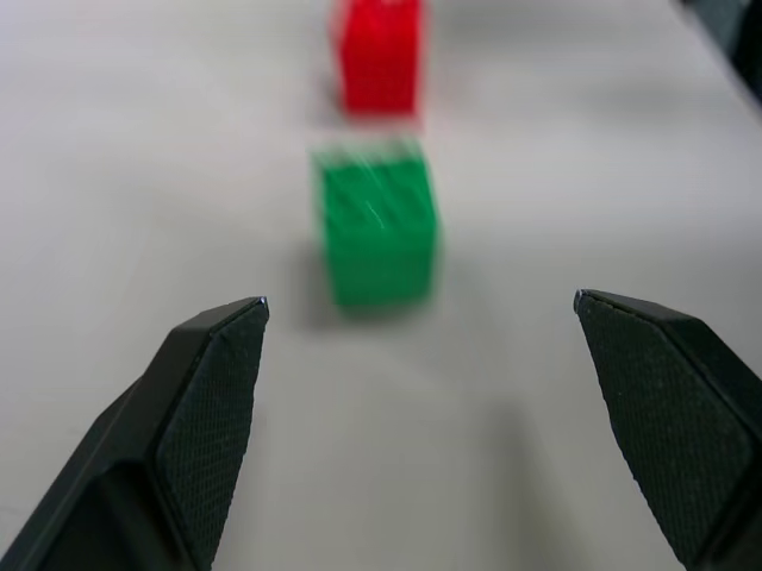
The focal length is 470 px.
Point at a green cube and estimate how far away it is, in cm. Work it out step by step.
Position in the image: (376, 201)
Opposite edges: (323, 231), (436, 218)
Apparent size = √((436 - 323)² + (231 - 218)²) = 114 px
Real size ≈ 3.2 cm
Depth = focal length · real size / apparent size = 470 · 3.2 / 114 = 13.2 cm
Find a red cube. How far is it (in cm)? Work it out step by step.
Position in the image: (379, 30)
Opposite edges: (339, 57), (419, 57)
Apparent size = 419 - 339 = 80 px
Real size ≈ 3.1 cm
Depth = focal length · real size / apparent size = 470 · 3.1 / 80 = 18.2 cm
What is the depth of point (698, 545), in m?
0.064
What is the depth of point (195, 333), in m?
0.074
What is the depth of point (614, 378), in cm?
8.6
